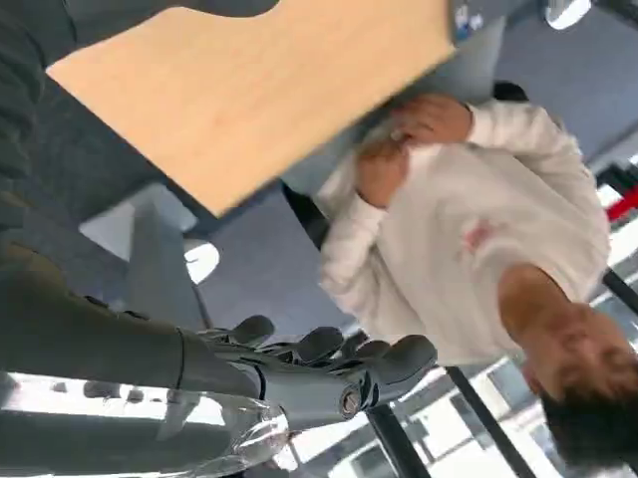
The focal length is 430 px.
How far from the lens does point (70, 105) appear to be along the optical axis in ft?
4.045

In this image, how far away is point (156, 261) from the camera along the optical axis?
1430 mm

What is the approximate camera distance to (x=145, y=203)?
1.582m

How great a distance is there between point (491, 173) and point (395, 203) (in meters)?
0.221

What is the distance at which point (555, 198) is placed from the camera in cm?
92.5

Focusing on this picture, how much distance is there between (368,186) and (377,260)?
233 millimetres

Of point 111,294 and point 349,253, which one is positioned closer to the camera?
point 349,253

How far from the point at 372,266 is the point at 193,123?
0.618 meters

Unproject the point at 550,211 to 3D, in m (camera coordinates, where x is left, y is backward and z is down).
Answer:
(-0.500, -0.927, -0.059)

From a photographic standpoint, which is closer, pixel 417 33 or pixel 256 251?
pixel 417 33

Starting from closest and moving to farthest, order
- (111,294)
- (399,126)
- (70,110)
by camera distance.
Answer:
(399,126), (70,110), (111,294)

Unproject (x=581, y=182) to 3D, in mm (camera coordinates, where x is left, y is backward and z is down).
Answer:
(-571, -934, -123)

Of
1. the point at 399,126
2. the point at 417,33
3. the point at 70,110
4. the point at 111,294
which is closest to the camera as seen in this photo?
the point at 417,33

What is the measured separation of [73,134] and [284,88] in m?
1.028

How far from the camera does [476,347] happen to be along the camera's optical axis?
3.093 ft

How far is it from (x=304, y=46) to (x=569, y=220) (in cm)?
69.5

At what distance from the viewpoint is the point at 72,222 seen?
60.84 inches

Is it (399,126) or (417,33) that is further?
(399,126)

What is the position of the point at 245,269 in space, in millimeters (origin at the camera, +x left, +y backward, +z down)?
(398, -2342, 165)

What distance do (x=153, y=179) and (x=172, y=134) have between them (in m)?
1.135

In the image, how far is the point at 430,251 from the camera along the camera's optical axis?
96.5 centimetres

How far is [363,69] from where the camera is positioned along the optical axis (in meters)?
0.594

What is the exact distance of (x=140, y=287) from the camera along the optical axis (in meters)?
1.364
